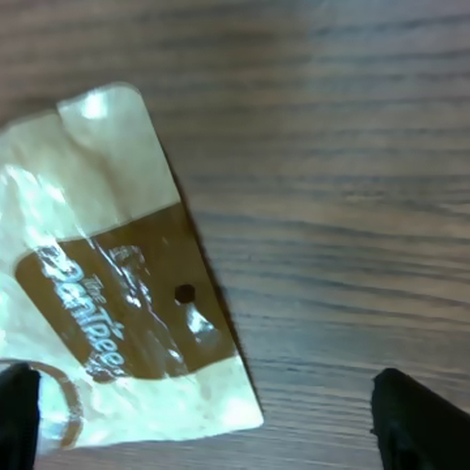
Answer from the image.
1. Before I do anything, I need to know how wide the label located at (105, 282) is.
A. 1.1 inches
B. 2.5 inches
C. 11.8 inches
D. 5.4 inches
B
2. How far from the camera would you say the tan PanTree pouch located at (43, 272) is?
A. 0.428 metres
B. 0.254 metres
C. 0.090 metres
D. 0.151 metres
D
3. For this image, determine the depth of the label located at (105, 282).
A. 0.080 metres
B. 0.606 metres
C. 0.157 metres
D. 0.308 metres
C
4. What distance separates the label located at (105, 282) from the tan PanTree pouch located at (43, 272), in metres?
0.022 metres
